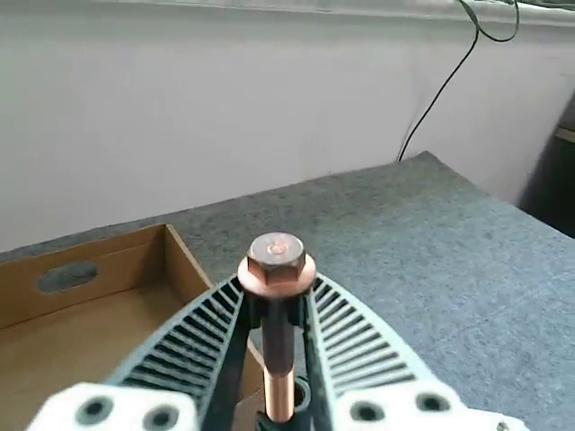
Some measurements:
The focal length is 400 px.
the held bolt at (276, 256) depth estimate - 10.9 cm.
far object the spot at pixel (287, 220) vs the spot at pixel (278, 276) - The spot at pixel (287, 220).
the spot at pixel (124, 308) depth value - 37.7 cm.
which farther the spot at pixel (101, 23) or the spot at pixel (405, 196) - The spot at pixel (405, 196).
